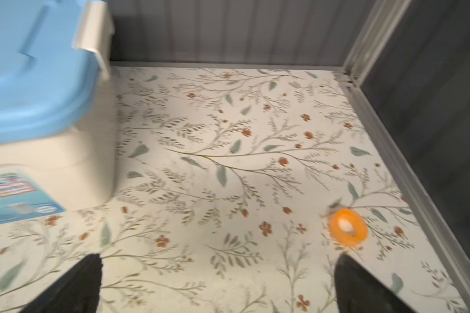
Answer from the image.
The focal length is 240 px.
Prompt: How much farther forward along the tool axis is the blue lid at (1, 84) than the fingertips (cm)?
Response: 9.9 cm.

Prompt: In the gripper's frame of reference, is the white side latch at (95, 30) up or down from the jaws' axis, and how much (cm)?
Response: Up by 6.9 cm.

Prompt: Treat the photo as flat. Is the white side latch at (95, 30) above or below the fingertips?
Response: Above.

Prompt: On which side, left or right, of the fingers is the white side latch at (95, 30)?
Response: Left.

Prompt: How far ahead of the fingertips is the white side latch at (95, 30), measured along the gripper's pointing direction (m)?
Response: 0.180 m.

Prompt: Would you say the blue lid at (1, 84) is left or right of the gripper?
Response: Left.

